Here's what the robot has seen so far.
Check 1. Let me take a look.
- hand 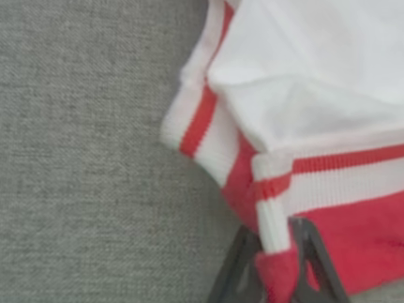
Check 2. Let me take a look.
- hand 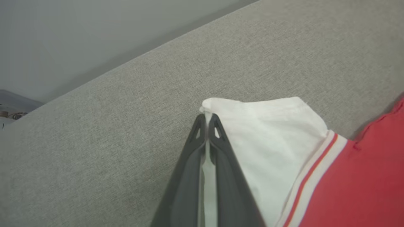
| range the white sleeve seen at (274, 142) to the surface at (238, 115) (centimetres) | 4.0 |
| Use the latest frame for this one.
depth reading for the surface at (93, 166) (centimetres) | 14.0 |
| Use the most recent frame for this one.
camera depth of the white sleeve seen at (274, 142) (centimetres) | 13.9 |
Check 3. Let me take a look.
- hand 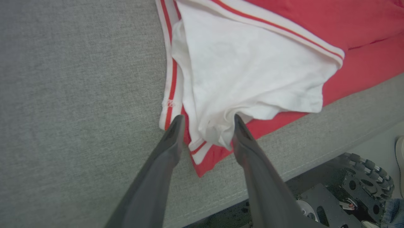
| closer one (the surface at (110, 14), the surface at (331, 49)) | surface at (110, 14) |
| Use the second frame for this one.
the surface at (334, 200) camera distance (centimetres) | 12.2 |
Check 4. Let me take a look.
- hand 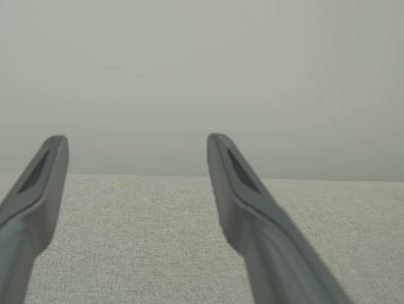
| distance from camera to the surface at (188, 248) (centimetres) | 33.8 |
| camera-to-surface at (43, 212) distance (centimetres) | 8.0 |
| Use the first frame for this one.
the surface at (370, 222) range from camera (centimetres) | 12.6 |
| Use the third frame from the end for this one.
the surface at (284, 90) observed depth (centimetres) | 15.8 |
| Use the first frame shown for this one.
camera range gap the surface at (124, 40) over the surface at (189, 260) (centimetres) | 2.6 |
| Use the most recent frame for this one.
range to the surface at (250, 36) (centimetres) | 59.3 |
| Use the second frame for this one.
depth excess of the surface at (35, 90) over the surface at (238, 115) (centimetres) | 20.9 |
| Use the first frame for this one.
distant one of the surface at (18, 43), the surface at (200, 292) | surface at (18, 43) |
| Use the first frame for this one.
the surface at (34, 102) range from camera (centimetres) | 12.9 |
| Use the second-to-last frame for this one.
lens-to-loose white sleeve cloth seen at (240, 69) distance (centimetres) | 13.2 |
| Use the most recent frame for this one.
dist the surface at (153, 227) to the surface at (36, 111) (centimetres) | 37.8 |
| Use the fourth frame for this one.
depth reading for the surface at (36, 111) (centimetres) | 59.6 |
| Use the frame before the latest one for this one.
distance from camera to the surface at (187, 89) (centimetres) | 12.2 |
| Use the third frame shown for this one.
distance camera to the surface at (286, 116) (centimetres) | 14.3 |
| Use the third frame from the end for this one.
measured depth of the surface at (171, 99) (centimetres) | 16.0 |
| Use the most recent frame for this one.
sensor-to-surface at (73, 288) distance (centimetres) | 27.2 |
